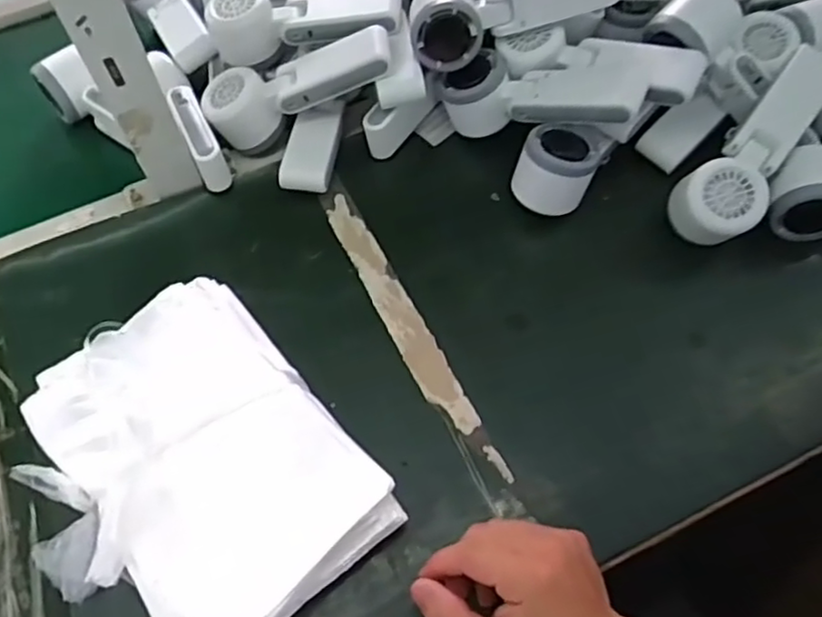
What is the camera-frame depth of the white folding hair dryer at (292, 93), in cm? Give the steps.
Edge pixels: (204, 114), (389, 58)
Actual span parallel to the image plane ≈ 16.4 cm
Span in pixels = sqrt((389 - 204)^2 + (114 - 58)^2) = 193 px
Focal length ≈ 680 px
Depth = focal length * actual span / span in pixels = 680 * 16.4 / 193 = 57.8 cm
